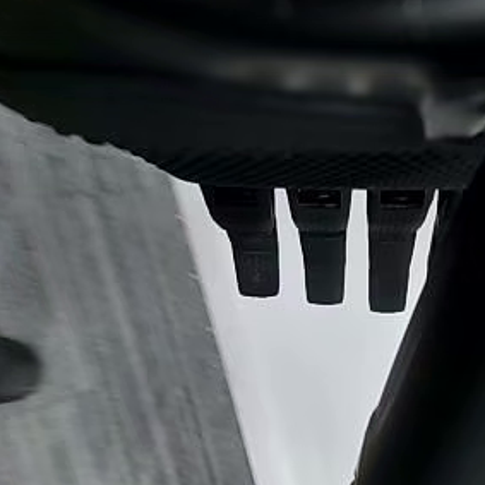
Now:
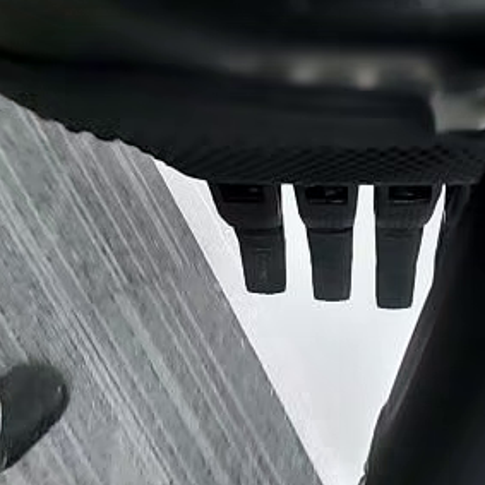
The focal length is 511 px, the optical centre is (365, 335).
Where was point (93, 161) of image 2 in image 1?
hidden
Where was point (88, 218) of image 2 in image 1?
hidden
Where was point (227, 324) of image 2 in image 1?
[183, 255]
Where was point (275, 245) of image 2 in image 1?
on the gripper
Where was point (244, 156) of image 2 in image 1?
on the gripper
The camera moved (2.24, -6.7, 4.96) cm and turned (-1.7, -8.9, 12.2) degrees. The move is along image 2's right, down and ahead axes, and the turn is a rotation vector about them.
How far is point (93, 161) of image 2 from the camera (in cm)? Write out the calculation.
Same point in image 1: hidden, so can't triangulate
Depth ≈ 56.8 cm
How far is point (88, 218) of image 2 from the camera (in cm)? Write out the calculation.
Same point in image 1: hidden, so can't triangulate
Depth ≈ 56.1 cm
